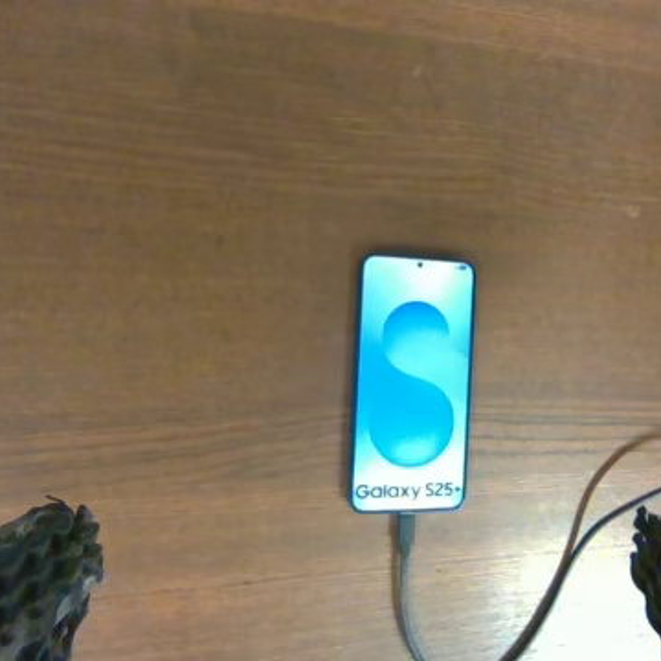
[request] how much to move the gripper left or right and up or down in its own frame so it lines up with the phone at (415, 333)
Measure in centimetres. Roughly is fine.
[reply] The alignment correction needed for the phone at (415, 333) in the gripper's frame is 2cm to the right and 9cm down.
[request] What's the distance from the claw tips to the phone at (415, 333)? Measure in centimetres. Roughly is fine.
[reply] The distance from the fingertips to the phone at (415, 333) is 28cm.
